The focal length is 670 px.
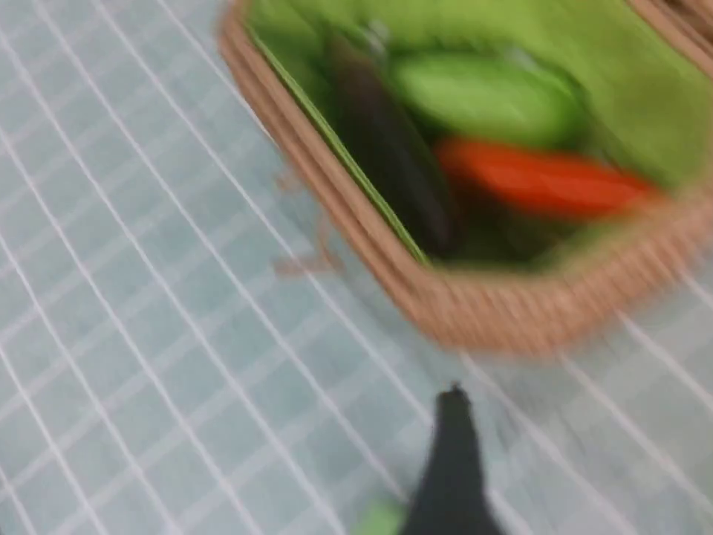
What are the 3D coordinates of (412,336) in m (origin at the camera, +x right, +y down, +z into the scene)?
(0.034, 0.041, 0.404)

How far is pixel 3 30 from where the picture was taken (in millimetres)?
559

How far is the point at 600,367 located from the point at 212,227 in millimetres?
261

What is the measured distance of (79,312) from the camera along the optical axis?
18.35 inches

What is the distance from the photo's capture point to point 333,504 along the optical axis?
0.39m

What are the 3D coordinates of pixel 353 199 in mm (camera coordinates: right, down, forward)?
(-1, -30, 299)

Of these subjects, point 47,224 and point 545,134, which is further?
point 47,224

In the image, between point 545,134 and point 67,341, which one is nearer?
point 545,134

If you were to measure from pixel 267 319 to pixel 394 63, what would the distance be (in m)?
0.17

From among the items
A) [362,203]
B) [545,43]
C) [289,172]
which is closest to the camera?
[362,203]

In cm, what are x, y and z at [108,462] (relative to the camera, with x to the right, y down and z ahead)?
(-15.8, 12.5, 43.3)

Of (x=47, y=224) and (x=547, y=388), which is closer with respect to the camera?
(x=547, y=388)

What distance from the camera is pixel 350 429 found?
0.40m

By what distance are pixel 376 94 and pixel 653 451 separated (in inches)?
9.04

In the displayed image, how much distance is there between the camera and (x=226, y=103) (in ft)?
1.58

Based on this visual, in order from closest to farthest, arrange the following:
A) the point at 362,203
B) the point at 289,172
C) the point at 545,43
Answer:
the point at 362,203 < the point at 545,43 < the point at 289,172

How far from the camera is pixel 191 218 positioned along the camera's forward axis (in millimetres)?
464

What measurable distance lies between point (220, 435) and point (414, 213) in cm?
19.6

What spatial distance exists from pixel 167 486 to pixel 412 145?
258mm

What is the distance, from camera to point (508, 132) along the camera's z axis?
36.1 centimetres

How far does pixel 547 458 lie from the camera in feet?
1.12

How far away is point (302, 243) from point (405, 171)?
12.2cm

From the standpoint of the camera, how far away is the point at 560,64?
1.202 ft
